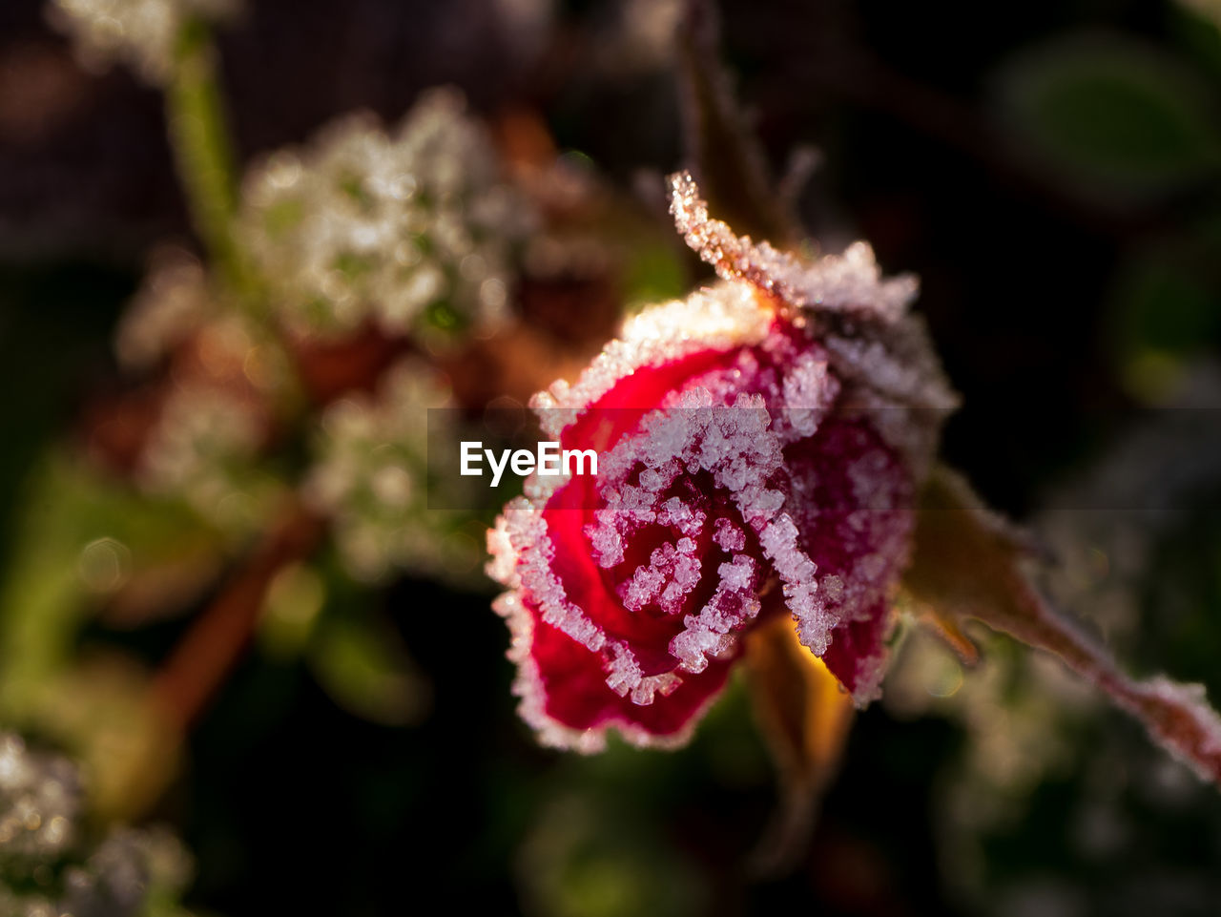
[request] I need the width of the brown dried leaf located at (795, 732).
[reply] 5 mm
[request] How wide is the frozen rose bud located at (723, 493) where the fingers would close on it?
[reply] 19 mm
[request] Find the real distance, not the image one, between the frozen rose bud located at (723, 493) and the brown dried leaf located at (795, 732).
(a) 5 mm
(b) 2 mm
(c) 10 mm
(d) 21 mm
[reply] d
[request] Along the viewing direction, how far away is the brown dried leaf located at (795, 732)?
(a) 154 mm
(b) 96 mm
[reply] b
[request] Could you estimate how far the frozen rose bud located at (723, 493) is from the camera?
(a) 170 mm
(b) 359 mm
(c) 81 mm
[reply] c
